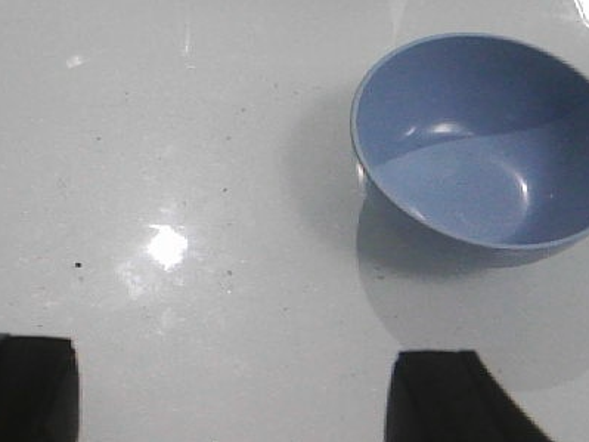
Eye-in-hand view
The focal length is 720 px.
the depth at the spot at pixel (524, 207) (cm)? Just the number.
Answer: 40.1
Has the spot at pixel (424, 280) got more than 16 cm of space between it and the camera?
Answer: Yes
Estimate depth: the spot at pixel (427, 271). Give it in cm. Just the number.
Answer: 38.1
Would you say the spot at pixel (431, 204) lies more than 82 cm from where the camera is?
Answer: No
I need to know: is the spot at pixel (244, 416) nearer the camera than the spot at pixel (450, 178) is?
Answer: Yes
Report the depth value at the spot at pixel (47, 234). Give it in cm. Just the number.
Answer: 37.4
